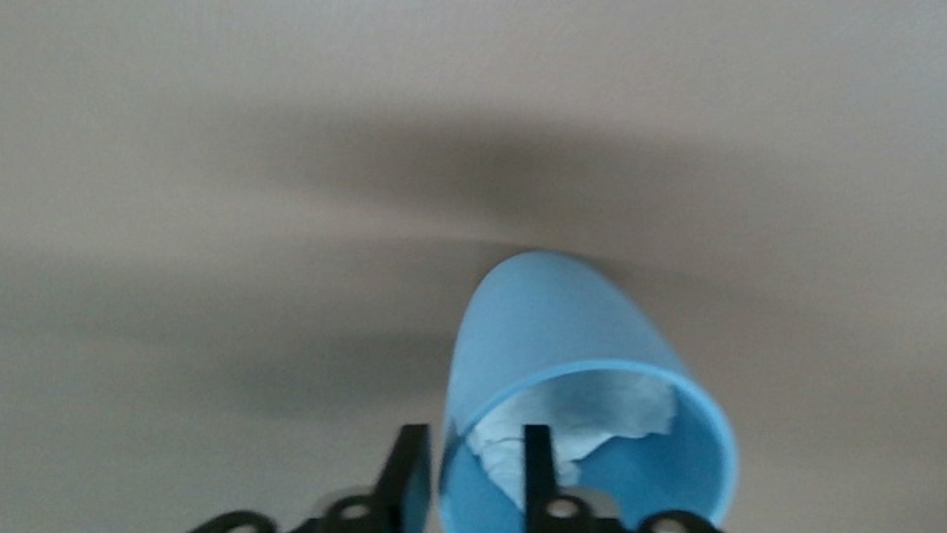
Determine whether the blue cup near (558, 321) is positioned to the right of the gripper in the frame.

yep

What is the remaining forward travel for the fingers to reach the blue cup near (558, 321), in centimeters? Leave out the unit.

2

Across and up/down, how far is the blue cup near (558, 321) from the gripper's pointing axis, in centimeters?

right: 2, up: 3

